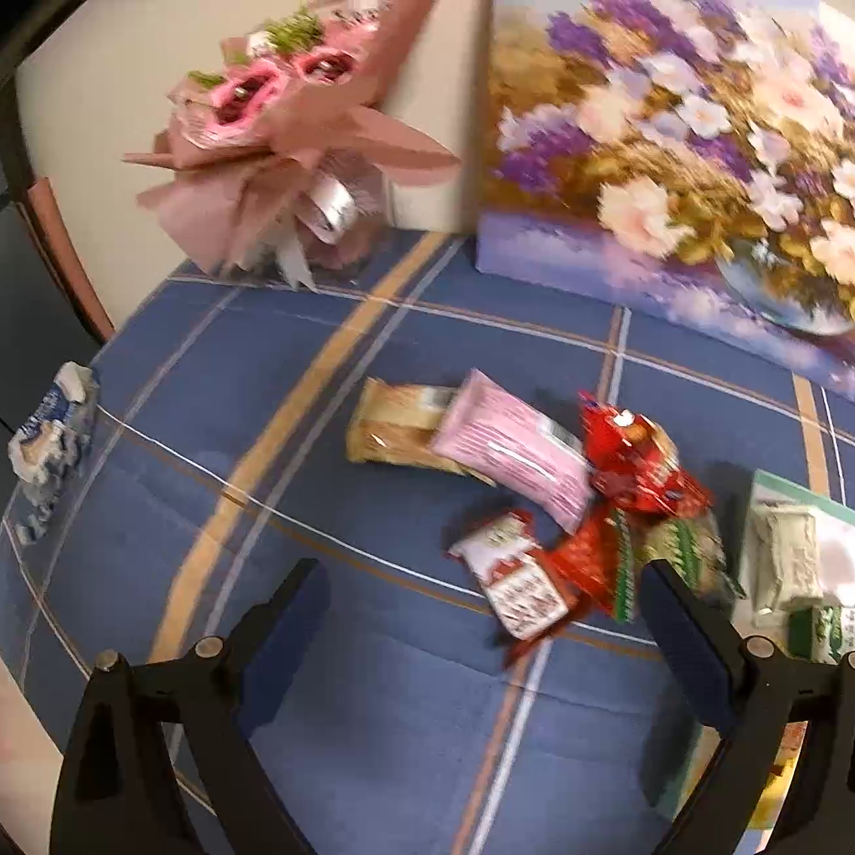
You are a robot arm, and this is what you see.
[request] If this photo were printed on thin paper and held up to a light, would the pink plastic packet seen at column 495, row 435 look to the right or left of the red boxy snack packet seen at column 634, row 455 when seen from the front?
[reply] left
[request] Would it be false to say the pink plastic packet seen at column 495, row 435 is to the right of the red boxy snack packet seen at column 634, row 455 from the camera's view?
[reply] yes
